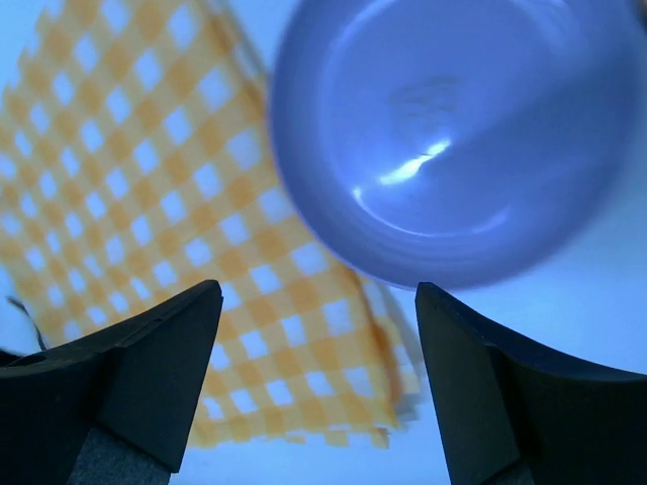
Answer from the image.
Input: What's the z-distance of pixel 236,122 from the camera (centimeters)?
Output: around 29.0 cm
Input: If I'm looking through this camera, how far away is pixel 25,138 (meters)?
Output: around 0.419 m
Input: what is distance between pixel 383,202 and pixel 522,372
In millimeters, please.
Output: around 199 mm
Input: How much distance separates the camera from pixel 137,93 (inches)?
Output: around 12.9 in
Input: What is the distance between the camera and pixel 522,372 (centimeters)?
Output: around 6.9 cm
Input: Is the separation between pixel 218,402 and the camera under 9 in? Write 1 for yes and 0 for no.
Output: 0
